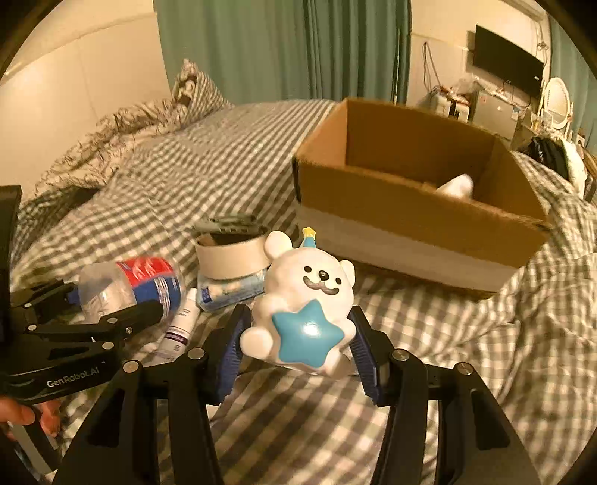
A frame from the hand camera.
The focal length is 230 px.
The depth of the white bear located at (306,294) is 9.5 cm.
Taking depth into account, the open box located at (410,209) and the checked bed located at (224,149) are 39.4 cm apart.
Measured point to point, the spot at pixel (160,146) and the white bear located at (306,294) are 48.8 cm apart.
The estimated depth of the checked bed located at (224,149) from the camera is 41.2 cm.
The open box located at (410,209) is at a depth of 13.7 cm.
